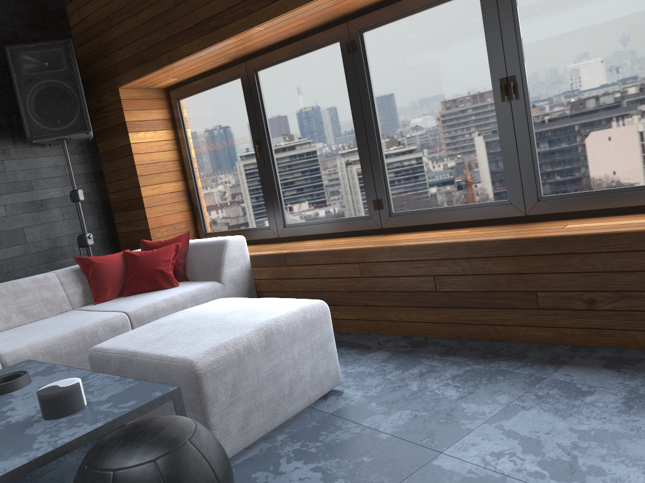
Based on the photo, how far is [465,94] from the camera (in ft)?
10.5

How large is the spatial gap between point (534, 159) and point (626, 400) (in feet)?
4.67

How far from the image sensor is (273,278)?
12.5 feet

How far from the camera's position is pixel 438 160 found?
11.1ft

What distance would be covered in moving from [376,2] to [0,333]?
115 inches

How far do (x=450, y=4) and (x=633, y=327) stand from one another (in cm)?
195

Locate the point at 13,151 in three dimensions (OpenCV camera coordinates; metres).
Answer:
(-2.38, -0.69, 4.30)

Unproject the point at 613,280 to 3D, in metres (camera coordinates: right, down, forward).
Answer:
(1.28, 0.18, 2.46)

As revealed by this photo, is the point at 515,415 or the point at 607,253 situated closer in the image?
the point at 515,415

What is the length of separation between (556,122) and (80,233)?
12.2 feet

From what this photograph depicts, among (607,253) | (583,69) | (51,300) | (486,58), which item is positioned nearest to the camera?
(607,253)

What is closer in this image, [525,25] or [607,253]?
[607,253]

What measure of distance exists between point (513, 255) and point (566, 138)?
2.34 ft

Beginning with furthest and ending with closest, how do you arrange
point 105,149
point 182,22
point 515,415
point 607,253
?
1. point 105,149
2. point 182,22
3. point 607,253
4. point 515,415

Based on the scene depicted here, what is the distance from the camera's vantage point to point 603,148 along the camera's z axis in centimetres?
281

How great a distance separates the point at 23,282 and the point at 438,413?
265cm

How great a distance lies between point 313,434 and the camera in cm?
221

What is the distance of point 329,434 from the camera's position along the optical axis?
2.18 meters

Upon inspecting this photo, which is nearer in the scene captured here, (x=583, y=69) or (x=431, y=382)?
(x=431, y=382)

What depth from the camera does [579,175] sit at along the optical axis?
114 inches

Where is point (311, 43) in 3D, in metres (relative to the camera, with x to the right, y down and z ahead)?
(-0.07, -1.32, 3.76)

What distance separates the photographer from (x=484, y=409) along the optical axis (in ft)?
7.10

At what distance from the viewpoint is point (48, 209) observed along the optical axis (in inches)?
176
